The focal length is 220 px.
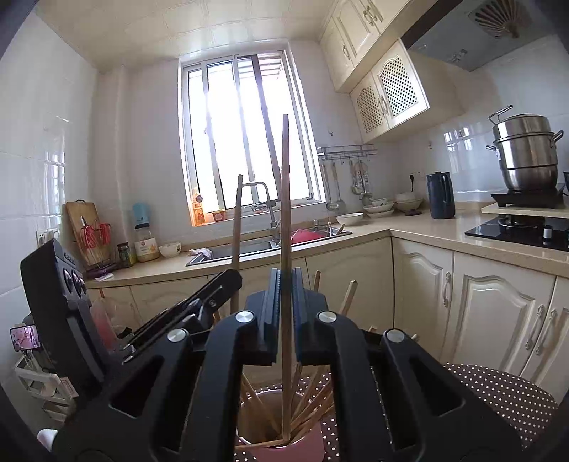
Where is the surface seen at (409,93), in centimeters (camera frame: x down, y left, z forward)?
(-64.6, -63.3, 86.1)

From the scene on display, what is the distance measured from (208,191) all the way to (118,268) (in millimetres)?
816

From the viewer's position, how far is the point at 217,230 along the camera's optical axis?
54.22 inches

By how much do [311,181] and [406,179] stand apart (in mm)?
746

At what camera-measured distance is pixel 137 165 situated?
4.101ft

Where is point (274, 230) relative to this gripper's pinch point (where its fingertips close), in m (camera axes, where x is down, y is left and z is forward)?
(0.029, 0.071, 1.166)

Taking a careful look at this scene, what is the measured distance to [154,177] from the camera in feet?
4.215

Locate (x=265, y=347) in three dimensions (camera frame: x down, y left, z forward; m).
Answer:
(0.045, 0.007, 0.068)

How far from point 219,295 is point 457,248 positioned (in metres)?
0.706

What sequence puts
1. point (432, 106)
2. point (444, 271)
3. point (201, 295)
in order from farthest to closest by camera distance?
point (432, 106), point (444, 271), point (201, 295)

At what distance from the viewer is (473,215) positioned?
0.740 metres

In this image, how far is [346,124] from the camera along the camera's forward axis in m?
1.470

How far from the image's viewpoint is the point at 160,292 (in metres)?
0.824

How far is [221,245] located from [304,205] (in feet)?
2.013

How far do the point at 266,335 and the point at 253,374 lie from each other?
1.097 m

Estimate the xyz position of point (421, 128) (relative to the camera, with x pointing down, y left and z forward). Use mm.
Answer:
(-567, -848, 1100)

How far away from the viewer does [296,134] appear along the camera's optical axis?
1543 millimetres

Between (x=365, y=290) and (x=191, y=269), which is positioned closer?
(x=191, y=269)

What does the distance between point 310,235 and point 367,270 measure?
1.147ft

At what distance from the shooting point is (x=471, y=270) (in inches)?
18.86

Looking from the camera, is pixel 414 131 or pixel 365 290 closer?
pixel 365 290

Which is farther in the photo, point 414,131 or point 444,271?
point 414,131

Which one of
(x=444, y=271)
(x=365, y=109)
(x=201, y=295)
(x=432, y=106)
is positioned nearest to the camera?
(x=201, y=295)

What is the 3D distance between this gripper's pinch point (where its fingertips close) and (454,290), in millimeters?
746

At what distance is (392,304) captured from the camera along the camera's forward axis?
97.5 centimetres

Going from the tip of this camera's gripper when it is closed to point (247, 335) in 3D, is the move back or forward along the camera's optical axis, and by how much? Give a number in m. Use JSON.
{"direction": "back", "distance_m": 0.056}

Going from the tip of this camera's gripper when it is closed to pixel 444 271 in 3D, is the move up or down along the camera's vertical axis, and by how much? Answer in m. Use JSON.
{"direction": "down", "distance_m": 0.147}
